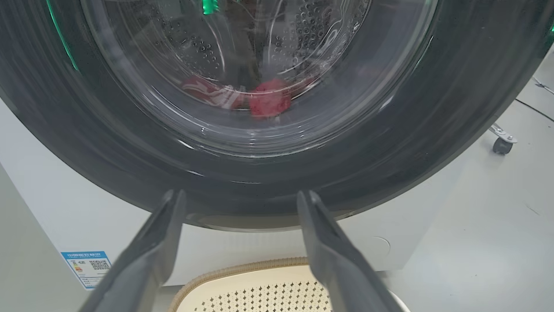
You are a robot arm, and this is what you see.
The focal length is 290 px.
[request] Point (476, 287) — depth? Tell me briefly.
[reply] 22.3 inches from the camera.
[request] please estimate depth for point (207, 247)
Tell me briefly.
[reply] Approximately 16.4 inches.
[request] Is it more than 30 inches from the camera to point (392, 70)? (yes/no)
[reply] No
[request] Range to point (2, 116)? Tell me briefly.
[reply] Somewhere near 9.4 inches.
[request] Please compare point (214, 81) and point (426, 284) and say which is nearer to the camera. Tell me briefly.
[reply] Point (214, 81) is the nearer one.
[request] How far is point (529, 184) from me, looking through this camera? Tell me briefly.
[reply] It's about 32.4 inches away.
